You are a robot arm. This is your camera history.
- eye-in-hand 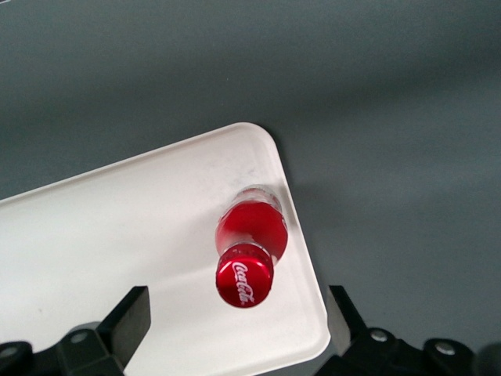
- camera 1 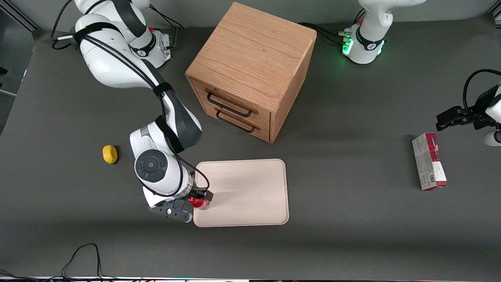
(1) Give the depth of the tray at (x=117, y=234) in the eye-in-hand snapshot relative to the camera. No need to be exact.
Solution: about 13 inches
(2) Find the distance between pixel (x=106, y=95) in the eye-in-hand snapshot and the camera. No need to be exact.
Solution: about 12 inches
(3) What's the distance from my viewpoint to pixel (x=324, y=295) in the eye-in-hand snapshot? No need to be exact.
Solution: about 13 inches
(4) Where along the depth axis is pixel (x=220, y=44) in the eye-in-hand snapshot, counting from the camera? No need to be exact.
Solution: about 12 inches
